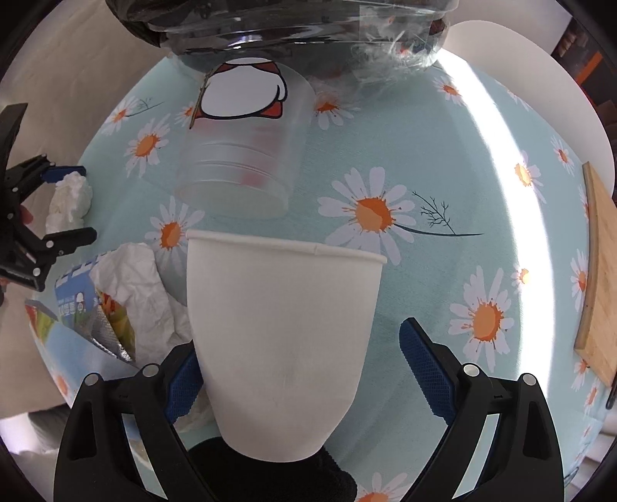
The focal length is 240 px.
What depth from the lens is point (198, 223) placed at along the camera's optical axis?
14.2cm

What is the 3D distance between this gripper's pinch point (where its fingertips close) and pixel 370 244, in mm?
56

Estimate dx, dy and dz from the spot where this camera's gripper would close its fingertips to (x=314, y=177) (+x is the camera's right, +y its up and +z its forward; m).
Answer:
(0.003, 0.085, 0.012)

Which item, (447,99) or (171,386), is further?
(447,99)

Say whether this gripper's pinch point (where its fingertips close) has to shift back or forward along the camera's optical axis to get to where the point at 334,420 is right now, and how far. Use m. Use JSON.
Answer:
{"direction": "back", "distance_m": 0.049}

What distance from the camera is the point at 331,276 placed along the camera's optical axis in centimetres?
7.1

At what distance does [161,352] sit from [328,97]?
197 mm

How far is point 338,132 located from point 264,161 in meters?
0.083

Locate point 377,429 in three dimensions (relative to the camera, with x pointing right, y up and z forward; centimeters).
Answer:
(4.2, -10.5, 11.2)

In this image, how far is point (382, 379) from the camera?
0.118m

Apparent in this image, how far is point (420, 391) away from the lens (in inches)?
4.50

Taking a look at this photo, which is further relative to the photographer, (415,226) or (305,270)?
(415,226)

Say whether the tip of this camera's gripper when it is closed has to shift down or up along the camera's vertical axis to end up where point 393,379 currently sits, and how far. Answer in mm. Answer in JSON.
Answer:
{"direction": "down", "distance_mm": 34}

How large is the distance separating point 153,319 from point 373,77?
19.6cm

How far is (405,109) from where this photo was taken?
0.149 m

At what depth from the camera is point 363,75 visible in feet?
0.366

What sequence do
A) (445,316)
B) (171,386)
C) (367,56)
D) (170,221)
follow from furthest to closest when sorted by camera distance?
(170,221) → (445,316) → (367,56) → (171,386)

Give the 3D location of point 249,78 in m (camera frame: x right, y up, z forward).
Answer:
(-0.026, 0.080, 0.082)

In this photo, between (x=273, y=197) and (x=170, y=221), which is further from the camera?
(x=170, y=221)

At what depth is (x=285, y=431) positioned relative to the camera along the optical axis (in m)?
0.076

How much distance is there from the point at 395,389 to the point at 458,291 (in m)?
0.069

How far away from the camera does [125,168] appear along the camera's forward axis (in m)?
0.159

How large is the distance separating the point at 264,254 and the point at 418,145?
0.462ft

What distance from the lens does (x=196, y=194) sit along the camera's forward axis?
100 mm

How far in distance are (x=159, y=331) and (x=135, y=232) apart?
0.279 ft

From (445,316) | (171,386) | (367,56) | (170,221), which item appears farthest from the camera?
(170,221)

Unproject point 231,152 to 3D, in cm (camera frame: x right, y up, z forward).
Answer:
(-3.0, 4.1, 8.4)
